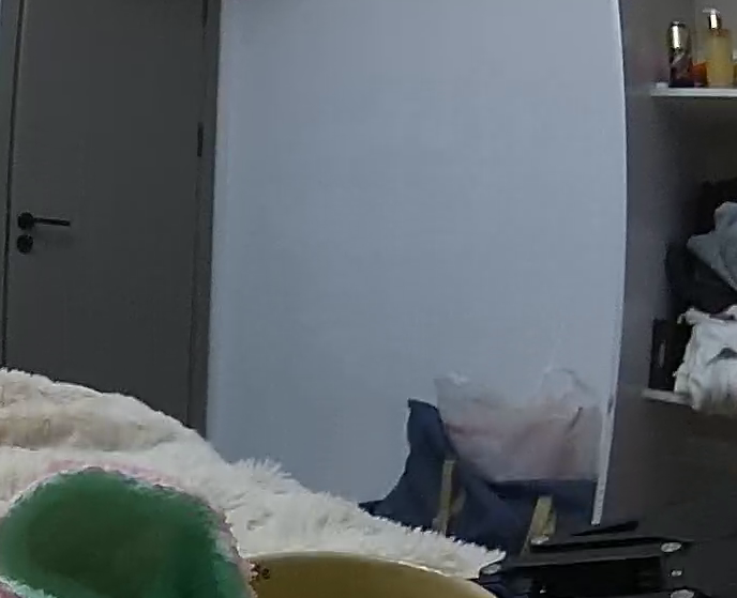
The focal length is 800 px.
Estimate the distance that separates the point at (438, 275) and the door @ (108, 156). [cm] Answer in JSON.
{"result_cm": 104.4}
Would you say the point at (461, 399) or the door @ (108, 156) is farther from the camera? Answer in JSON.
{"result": "door @ (108, 156)"}
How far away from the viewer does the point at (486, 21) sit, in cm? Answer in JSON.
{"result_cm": 195.6}
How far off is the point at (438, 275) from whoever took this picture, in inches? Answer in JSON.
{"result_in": 79.2}
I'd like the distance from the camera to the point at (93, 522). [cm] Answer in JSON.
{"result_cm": 11.4}
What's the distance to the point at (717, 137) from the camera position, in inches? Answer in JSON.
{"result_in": 59.3}
